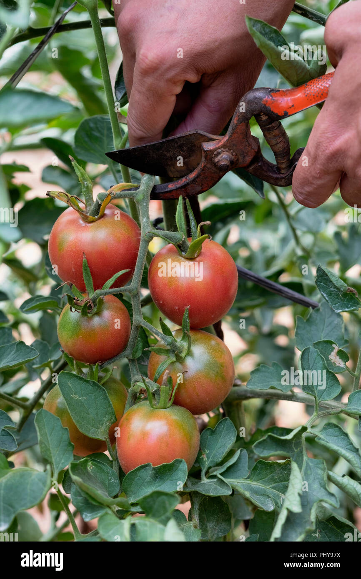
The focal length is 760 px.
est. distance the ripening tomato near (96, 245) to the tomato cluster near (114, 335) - 5.7 cm
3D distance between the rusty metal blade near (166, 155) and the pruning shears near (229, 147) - 4.8 cm
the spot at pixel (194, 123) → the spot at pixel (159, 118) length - 3.5 cm
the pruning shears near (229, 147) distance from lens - 51.8 cm
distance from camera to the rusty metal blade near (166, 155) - 53.7 cm
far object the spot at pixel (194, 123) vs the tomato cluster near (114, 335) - the spot at pixel (194, 123)
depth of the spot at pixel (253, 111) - 50.2 cm
